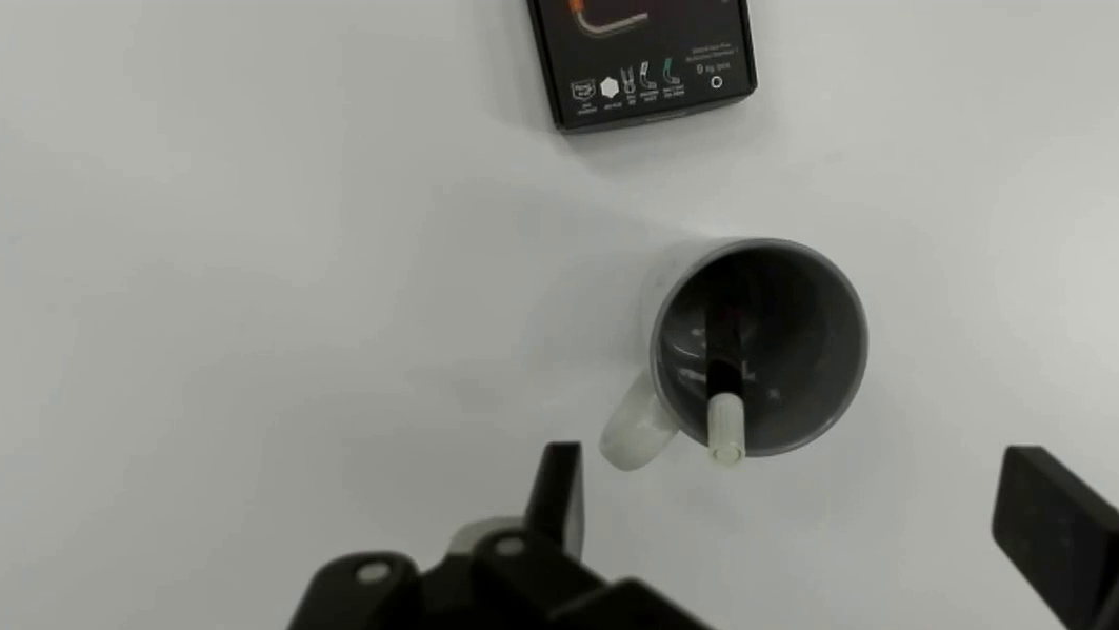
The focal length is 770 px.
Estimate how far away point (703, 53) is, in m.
0.352
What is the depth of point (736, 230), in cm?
40.6
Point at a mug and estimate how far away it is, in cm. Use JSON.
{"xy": [793, 293], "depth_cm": 32.3}
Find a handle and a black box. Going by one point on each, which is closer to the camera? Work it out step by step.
Handle: pixel (642, 428), depth ≈ 31.6 cm
Black box: pixel (647, 59), depth ≈ 35.0 cm
Compare the depths: 31.6 < 35.0
Closer: handle
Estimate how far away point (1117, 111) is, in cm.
41.0
